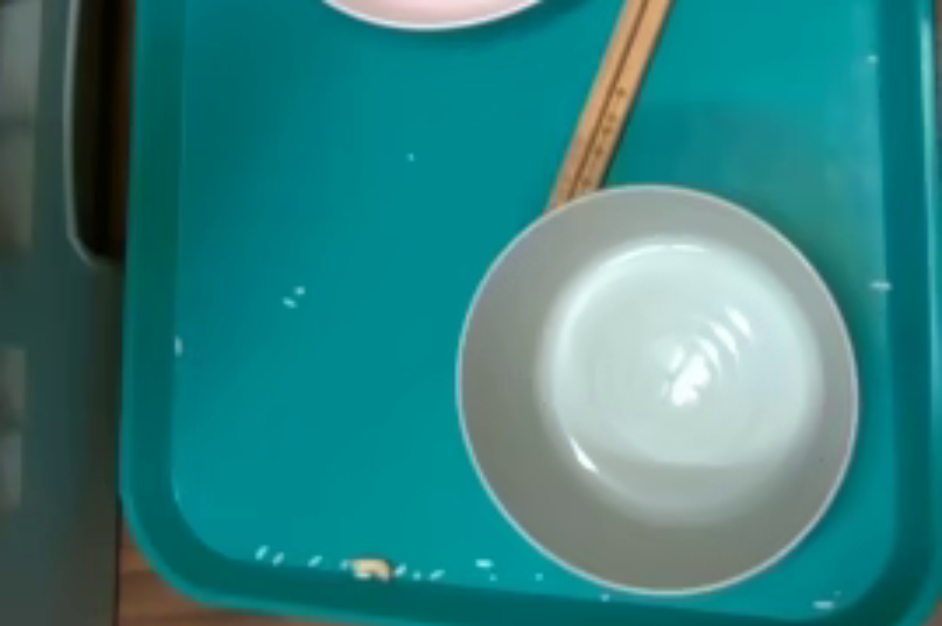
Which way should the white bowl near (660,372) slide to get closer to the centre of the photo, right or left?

left

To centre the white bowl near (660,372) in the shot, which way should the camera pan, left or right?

right

